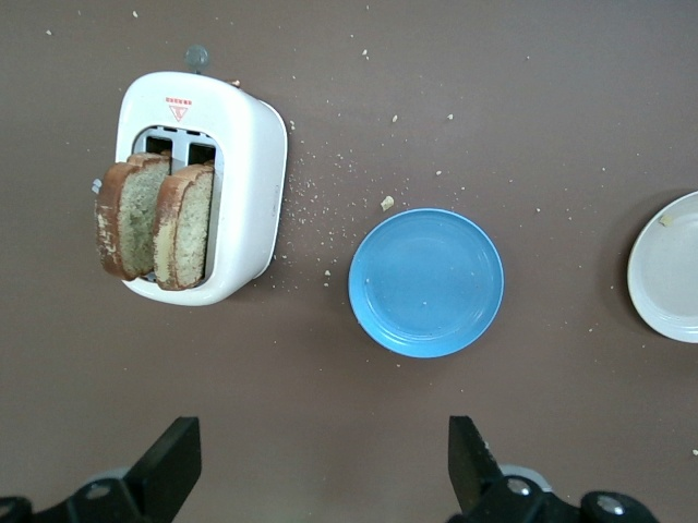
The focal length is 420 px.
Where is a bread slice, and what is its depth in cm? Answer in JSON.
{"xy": [182, 209], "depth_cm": 33.7}
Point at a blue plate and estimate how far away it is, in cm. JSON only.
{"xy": [428, 272], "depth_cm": 55.8}
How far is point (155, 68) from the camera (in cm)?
52.9
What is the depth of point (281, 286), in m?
0.579
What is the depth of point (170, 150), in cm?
41.5
